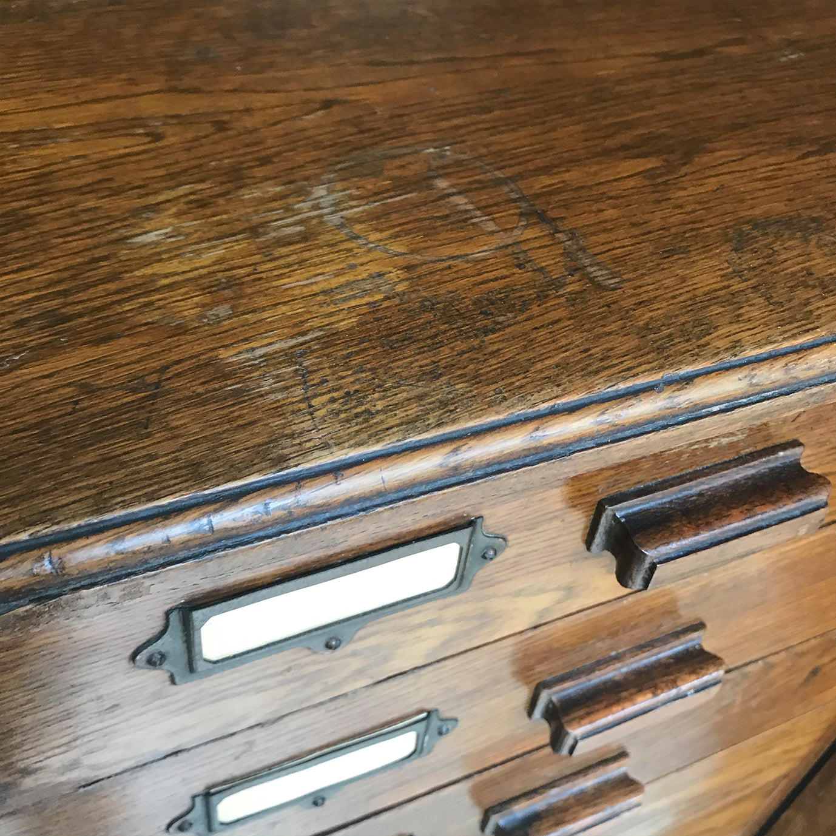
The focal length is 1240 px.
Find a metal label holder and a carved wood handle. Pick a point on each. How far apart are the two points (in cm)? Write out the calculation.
Metal label holder: at (325, 637), depth ≈ 28.8 cm
Carved wood handle: at (709, 511), depth ≈ 30.3 cm
Offset across the image ≈ 9.6 cm
Depth offset = 30.3 − 28.8 = 1.5 cm
Straight-line distance = √(offset across the image² + depth offset²) = √(9.6² + 1.5²) = 9.7 cm
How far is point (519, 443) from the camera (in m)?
0.266
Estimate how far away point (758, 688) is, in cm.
40.3
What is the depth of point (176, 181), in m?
0.313
